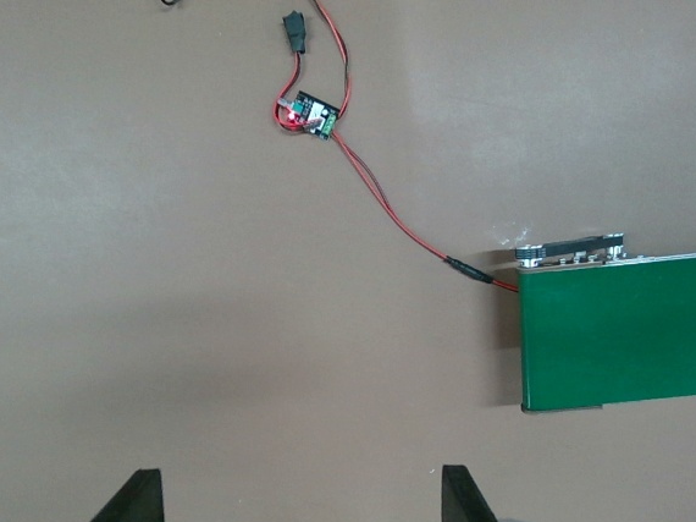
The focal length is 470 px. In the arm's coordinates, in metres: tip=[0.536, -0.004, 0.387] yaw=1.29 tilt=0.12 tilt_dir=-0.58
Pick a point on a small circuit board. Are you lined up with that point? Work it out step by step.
Small circuit board: at (313, 113)
Where the gripper would land: (337, 283)
Error right in the image: about -0.023 m
Error up in the image: about 0.187 m
Image right, in the arm's axes = (cos(yaw), sin(yaw)) = (cos(1.29), sin(1.29)) = (0.277, 0.961)
Image up, in the arm's axes = (-sin(yaw), cos(yaw)) = (-0.961, 0.277)
Move = error right * image right + error up * image up = -0.023 * (0.277, 0.961) + 0.187 * (-0.961, 0.277) = (-0.186, 0.030) m
New position = tip + move = (0.536, -0.004) + (-0.186, 0.030) = (0.350, 0.026) m
Distance to move = sqrt((-0.186)^2 + 0.030^2) = 0.188 m
Lined up (within 0.02 m)? 0.188 >= 0.02, so no
